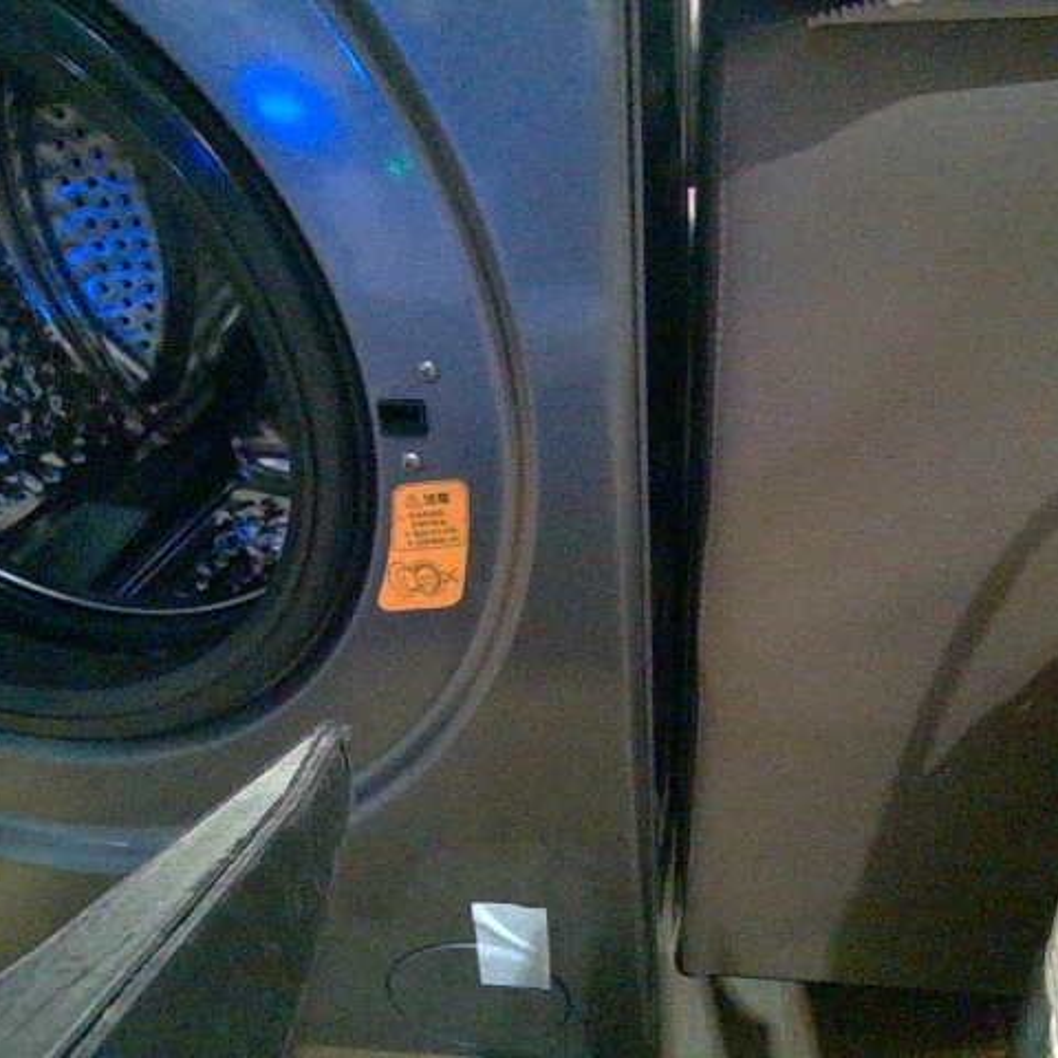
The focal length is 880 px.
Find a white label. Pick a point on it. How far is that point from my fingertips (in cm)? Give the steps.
Where the fingertips would meet: pixel (687, 736), depth ≈ 10.0 cm
White label: pixel (512, 935), depth ≈ 47.4 cm
Ahead = object depth - fingertip depth = 47.4 - 10.0 = 37.4 cm
Right of the fingertips ≈ -6.5 cm
Down from the fingertips ≈ 19.2 cm
Straight-line distance = √(ahead² + right² + down²) = √(37.4² + (-6.5)² + 19.2²) = 42.5 cm
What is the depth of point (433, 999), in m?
0.516
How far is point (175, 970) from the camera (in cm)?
6.7
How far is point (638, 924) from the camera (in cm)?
46.3
